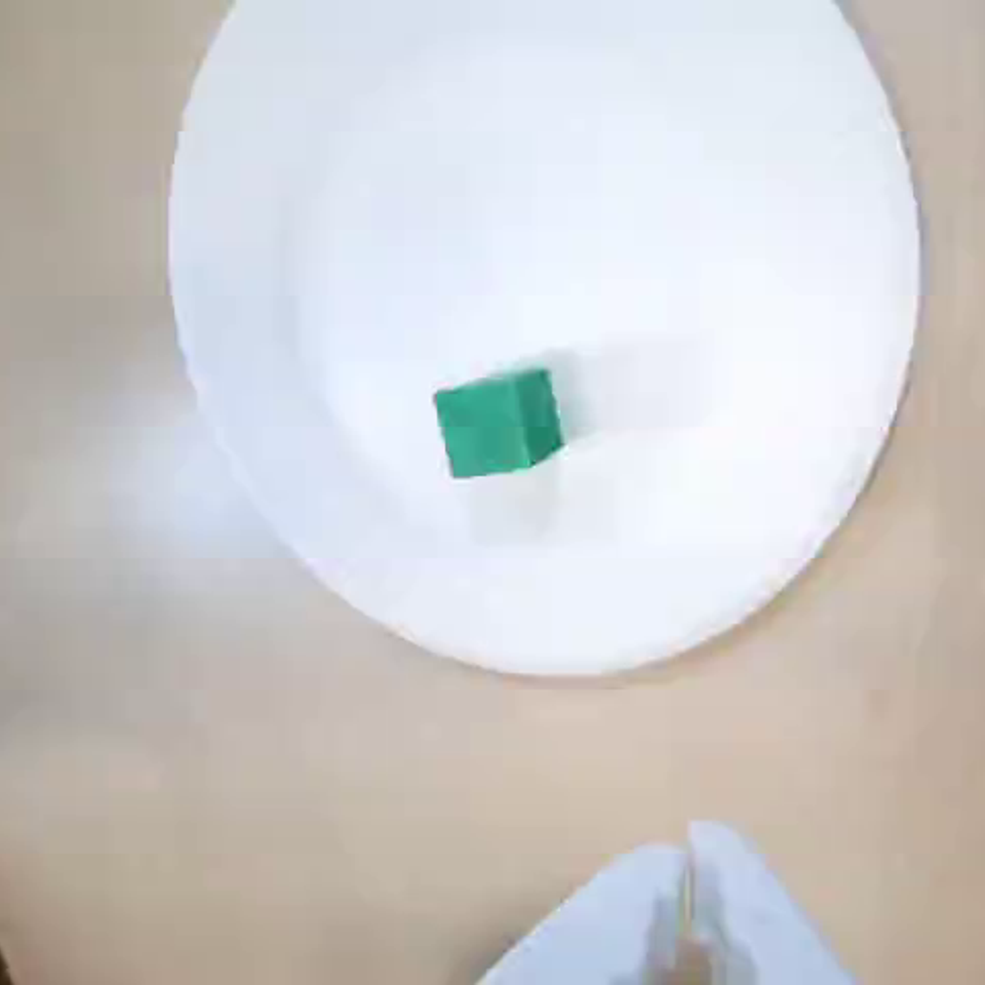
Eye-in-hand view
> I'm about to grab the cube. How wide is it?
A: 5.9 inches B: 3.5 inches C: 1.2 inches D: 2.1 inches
C: 1.2 inches
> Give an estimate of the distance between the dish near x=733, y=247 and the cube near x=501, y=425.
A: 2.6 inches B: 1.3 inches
A: 2.6 inches
